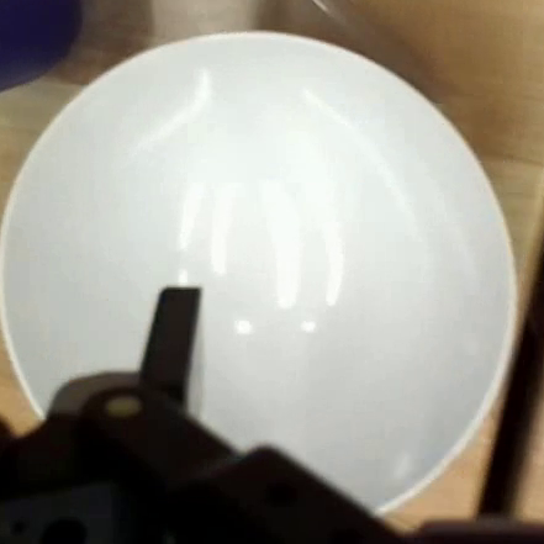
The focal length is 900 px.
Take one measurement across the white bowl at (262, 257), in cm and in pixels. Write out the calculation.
True size ~ 17.0 cm
Edges: (15, 179), (515, 325)
Apparent size = sqrt((515 - 15)**2 + (325 - 179)**2) = 521 px
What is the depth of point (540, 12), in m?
0.341
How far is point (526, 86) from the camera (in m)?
0.347
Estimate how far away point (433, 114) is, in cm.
28.1
